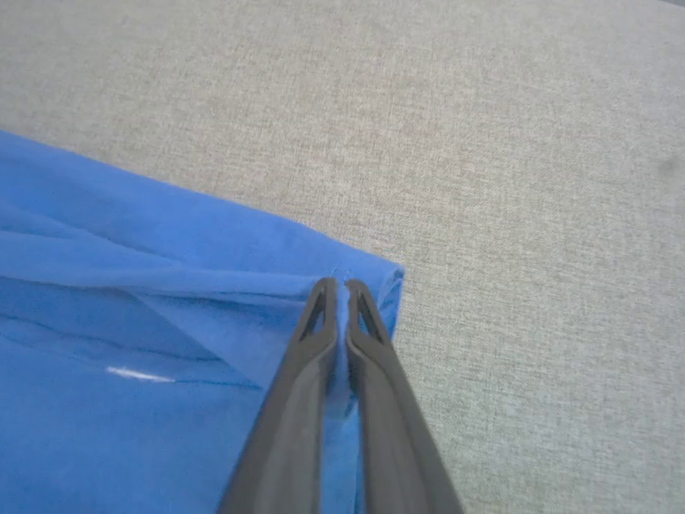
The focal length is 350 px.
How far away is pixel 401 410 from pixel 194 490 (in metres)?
0.097

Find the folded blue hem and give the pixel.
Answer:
(380,285)

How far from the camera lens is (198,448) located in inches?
4.77

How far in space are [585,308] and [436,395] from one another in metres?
0.076

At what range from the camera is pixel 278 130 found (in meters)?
0.177

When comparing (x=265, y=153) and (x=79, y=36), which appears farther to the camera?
(x=79, y=36)

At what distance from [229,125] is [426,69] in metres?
0.114

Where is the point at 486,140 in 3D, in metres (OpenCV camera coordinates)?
(0.074, -0.060, 0.183)

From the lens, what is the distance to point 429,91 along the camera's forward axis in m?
0.193

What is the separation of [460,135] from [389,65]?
5.9 centimetres

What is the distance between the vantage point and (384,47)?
205 mm

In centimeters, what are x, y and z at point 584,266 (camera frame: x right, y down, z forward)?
(10.8, 0.4, 16.1)

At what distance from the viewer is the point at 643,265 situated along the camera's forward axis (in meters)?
0.162

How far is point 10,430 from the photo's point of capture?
0.379 feet

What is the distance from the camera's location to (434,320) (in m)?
0.148

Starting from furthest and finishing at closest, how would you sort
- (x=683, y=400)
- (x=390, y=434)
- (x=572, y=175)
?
(x=572, y=175) → (x=683, y=400) → (x=390, y=434)

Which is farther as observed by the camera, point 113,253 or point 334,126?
point 334,126

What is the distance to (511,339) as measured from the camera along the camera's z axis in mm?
148
